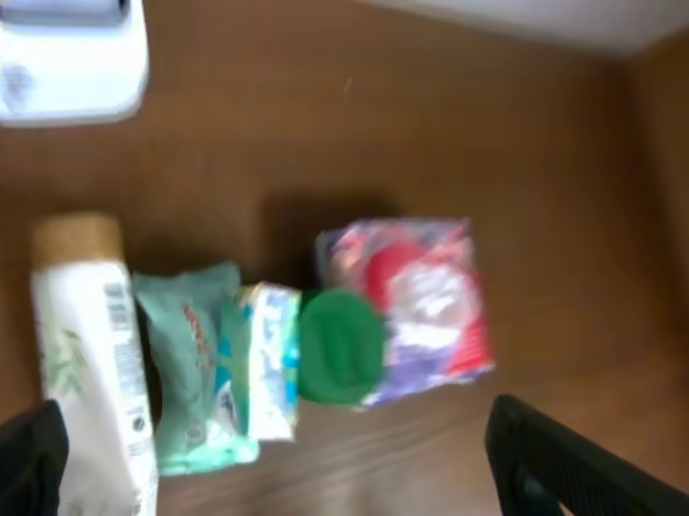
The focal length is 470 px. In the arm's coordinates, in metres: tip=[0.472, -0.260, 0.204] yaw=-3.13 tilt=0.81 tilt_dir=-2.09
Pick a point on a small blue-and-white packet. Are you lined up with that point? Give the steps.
Small blue-and-white packet: at (269, 359)
Where the gripper would land if it went straight down: (127, 385)
Error right in the picture: about 0.059 m
Error up in the picture: about 0.013 m
Picture right, in the arm's axes = (cos(yaw), sin(yaw)) = (cos(-3.13), sin(-3.13)) = (-1.000, -0.012)
Picture up, in the arm's axes = (-sin(yaw), cos(yaw)) = (0.012, -1.000)
Move = error right * picture right + error up * picture up = 0.059 * (-1.000, -0.012) + 0.013 * (0.012, -1.000) = (-0.059, -0.014) m
New position = tip + move = (0.472, -0.260) + (-0.059, -0.014) = (0.413, -0.274) m
Length of the move = sqrt((-0.059)^2 + (-0.014)^2) = 0.061 m
Lined up (within 0.02 m)? 0.061 >= 0.02, so no
